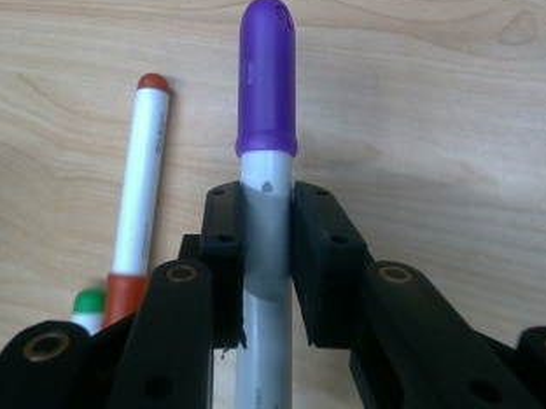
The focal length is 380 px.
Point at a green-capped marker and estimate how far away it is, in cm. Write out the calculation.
Location: (86, 305)
Edges: (74, 307), (102, 313)
Size in pixels = sqrt((102 - 74)^2 + (313 - 307)^2) = 29 px
Real size: about 1.2 cm
Depth = focal length * real size / size in pixels = 380 * 1.2 / 29 = 15.7 cm
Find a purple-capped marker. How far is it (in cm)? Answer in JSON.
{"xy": [265, 86], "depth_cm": 9.8}
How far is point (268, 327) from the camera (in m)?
0.09
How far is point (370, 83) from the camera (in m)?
0.15
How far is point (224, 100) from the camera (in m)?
0.17
